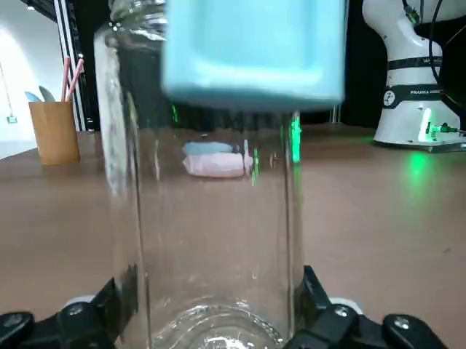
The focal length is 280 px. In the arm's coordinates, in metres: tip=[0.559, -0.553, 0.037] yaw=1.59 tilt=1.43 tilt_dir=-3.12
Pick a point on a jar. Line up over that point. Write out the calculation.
Jar: at (210, 218)
Going straight down, the gripper lands at: (222, 328)
Offset right in the picture ≈ 0.000 m
Offset up in the picture ≈ -0.021 m, after correcting for the viewing angle (in raw pixels, the point is above the landing spot)
Picture right, in the arm's axes = (cos(yaw), sin(yaw)) = (cos(1.59), sin(1.59)) = (-0.019, 1.000)
Picture up, in the arm's axes = (-sin(yaw), cos(yaw)) = (-1.000, -0.019)
Move = offset right × picture right + offset up × picture up = 0.000 × (-0.019, 1.000) + (-0.021) × (-1.000, -0.019) = (0.021, 0.000) m
New position = tip + move = (0.559, -0.553) + (0.021, 0.000) = (0.580, -0.553) m
Length of the move = √(0.021² + 0.000²) = 0.021 m
Lined up before the move (within 0.02 m)? 0.021 ≥ 0.02, so no
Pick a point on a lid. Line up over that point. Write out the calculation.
Lid: at (255, 51)
Going straight down, the gripper lands at: (222, 328)
Offset right in the picture ≈ 0.019 m
Offset up in the picture ≈ -0.046 m, after correcting for the viewing angle (in raw pixels, the point is above the landing spot)
Picture right, in the arm's axes = (cos(yaw), sin(yaw)) = (cos(1.59), sin(1.59)) = (-0.019, 1.000)
Picture up, in the arm's axes = (-sin(yaw), cos(yaw)) = (-1.000, -0.019)
Move = offset right × picture right + offset up × picture up = 0.019 × (-0.019, 1.000) + (-0.046) × (-1.000, -0.019) = (0.046, 0.020) m
New position = tip + move = (0.559, -0.553) + (0.046, 0.020) = (0.605, -0.533) m
Length of the move = √(0.046² + 0.020²) = 0.050 m
Lined up before the move (within 0.02 m)? 0.050 ≥ 0.02, so no
